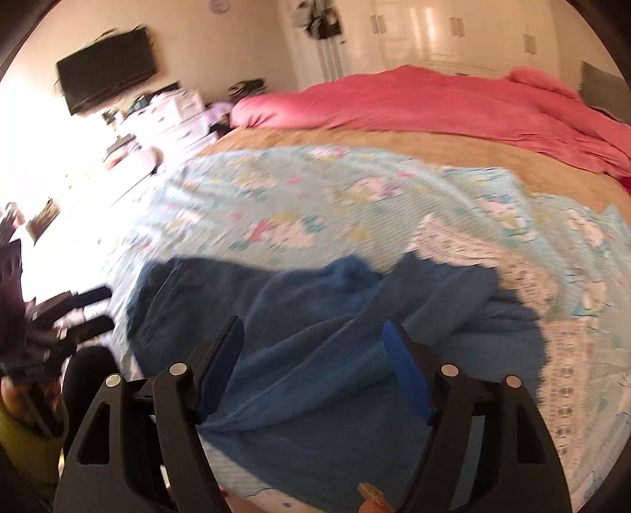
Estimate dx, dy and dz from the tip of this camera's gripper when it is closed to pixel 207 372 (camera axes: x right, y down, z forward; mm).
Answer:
(-38, 3, -57)

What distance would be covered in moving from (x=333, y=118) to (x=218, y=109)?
1.385 m

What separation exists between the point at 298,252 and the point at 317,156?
1.006ft

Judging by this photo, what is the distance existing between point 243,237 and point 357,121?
0.510 metres

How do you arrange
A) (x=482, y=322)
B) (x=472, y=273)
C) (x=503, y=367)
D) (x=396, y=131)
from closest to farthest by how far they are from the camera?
(x=503, y=367), (x=482, y=322), (x=472, y=273), (x=396, y=131)

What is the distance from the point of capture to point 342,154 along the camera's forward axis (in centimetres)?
49.7

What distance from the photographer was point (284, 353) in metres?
0.204

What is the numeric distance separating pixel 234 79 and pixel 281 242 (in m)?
2.481

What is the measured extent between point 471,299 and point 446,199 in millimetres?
197

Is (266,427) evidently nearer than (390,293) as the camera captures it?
Yes

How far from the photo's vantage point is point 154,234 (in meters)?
0.433

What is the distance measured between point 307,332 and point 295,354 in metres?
0.023

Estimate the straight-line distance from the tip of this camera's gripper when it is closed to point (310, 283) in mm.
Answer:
123

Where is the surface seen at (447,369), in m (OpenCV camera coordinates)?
(0.048, 0.039, 0.071)

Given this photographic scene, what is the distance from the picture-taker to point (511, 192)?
28.3 centimetres

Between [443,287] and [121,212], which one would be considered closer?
[443,287]

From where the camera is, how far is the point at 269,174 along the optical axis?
491mm

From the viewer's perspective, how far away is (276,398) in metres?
0.175

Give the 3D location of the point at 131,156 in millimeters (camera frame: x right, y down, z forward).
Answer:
(-1083, -617, 1046)

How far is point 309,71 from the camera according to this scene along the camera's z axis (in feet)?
8.569

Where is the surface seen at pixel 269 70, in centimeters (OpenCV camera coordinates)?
(-53.2, -229.5, 223.2)

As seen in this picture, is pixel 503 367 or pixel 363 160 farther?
pixel 363 160

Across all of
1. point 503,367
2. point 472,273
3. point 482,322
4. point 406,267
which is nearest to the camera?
point 503,367

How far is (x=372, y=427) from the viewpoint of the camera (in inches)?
5.69

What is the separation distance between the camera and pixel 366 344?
0.193 m

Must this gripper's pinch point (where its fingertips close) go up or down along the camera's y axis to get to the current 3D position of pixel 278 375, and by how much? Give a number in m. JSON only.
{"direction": "down", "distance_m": 0.063}

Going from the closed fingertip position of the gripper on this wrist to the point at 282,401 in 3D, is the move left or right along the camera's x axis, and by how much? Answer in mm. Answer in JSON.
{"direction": "left", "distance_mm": 26}
